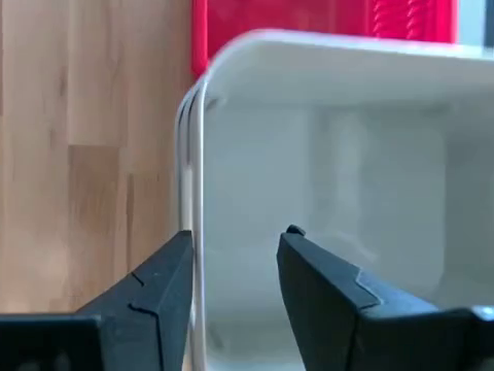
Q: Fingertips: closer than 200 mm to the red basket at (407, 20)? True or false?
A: False
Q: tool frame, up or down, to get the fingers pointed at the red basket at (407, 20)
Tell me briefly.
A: Shift up.
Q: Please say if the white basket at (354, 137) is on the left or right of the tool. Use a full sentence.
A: Relative to the end effector, the white basket at (354, 137) falls on the right.
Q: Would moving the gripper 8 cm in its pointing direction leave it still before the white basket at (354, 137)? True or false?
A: True
